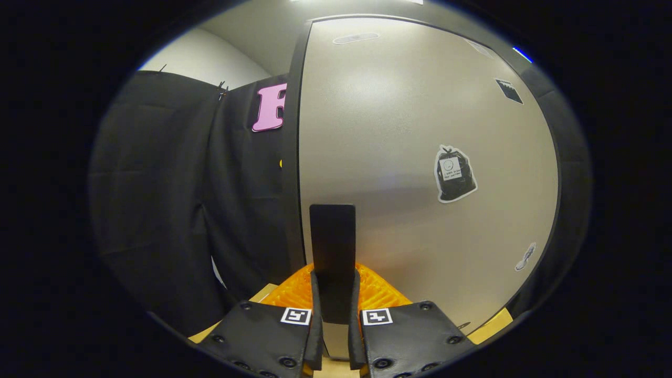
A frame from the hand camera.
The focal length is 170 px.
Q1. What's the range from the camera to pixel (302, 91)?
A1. 14.6 cm

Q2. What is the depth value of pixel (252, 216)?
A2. 62.8 cm

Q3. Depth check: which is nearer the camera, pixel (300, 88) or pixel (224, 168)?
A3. pixel (300, 88)

